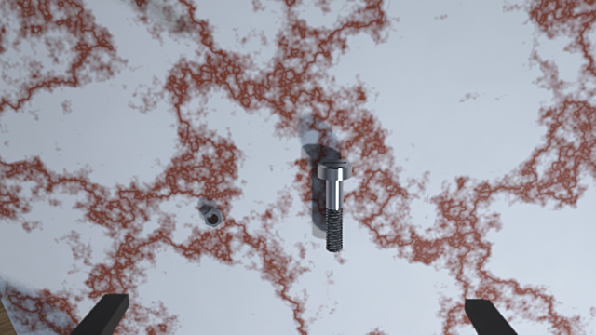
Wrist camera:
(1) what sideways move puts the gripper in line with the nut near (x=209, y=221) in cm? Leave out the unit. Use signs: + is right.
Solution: -5.3
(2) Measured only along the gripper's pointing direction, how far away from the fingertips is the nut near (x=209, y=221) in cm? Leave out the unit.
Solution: 13.1
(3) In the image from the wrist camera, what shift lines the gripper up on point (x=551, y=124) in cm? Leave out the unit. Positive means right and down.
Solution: [14.1, -2.6]
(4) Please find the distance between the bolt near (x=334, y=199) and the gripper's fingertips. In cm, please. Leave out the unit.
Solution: 12.1
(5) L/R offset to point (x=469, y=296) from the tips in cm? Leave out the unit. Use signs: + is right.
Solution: 10.7
